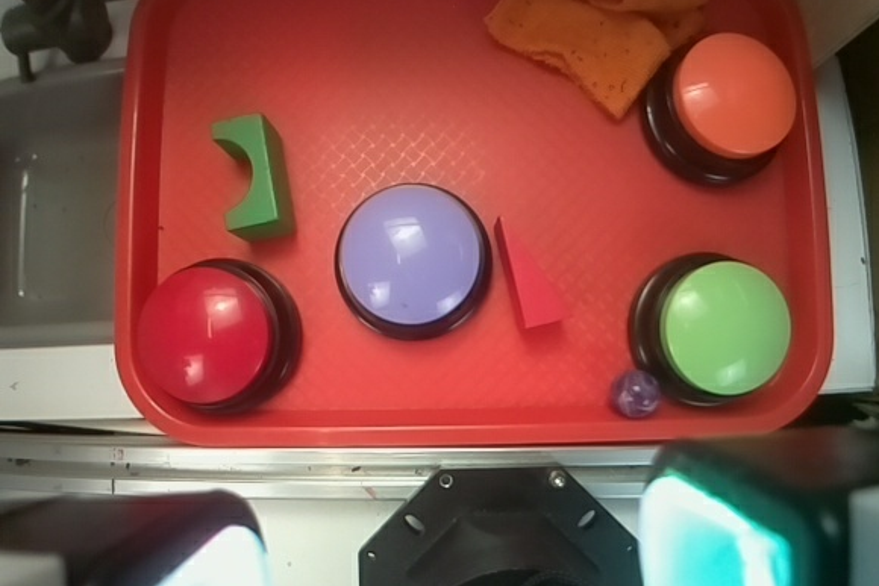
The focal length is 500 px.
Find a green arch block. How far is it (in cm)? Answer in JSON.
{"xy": [256, 176], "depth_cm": 25.8}
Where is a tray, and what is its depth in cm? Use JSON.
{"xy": [394, 79], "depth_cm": 28.6}
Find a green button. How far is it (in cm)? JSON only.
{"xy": [726, 326], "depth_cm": 24.9}
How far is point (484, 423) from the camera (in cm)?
27.1
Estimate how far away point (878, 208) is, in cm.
28.8
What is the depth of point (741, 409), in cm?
27.6
